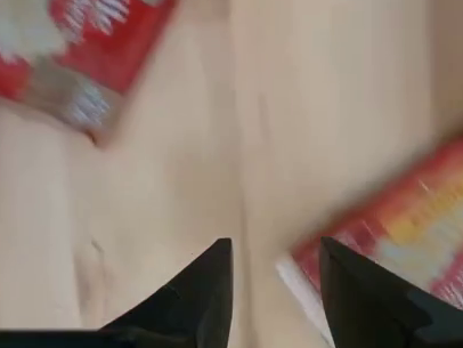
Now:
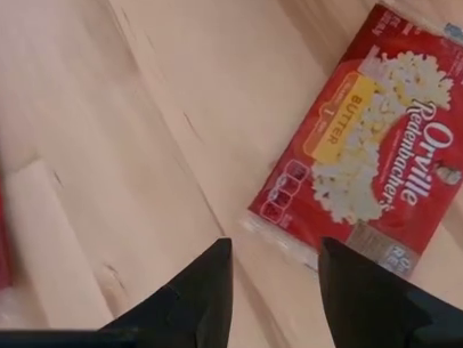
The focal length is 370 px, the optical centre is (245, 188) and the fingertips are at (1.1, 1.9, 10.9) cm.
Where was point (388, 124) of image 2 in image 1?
out of view
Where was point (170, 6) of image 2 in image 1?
out of view
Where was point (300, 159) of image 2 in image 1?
[370, 223]
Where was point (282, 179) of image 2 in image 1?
[340, 237]
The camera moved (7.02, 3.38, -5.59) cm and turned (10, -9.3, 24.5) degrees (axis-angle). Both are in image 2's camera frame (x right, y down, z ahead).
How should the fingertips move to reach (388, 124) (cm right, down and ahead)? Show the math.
Same point in image 1: out of view, so can't triangulate
Estimated depth ≈ 22.9 cm
Right of the camera = (x − centre x) × depth ÷ focal length = (388 − 245) × 22.9 ÷ 370 = 8.9 cm
Down from the camera = (y − centre y) × depth ÷ focal length = (124 − 188) × 22.9 ÷ 370 = -4.0 cm
Offset = (right, down, depth) − fingertips = (8.9, -4.0, 22.9) − (1.1, 1.9, 10.9) = (7.8, -5.9, 12.0) cm
Between the fingers? no
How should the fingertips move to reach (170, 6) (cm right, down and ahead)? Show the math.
Same point in image 1: out of view, so can't triangulate
Estimated depth ≈ 26.8 cm
Right of the camera = (x − centre x) × depth ÷ focal length = (170 − 245) × 26.8 ÷ 370 = -5.4 cm
Down from the camera = (y − centre y) × depth ÷ focal length = (6 − 188) × 26.8 ÷ 370 = -13.2 cm
Offset = (right, down, depth) − fingertips = (-5.4, -13.2, 26.8) − (1.1, 1.9, 10.9) = (-6.5, -15.1, 15.9) cm
Between the fingers? no
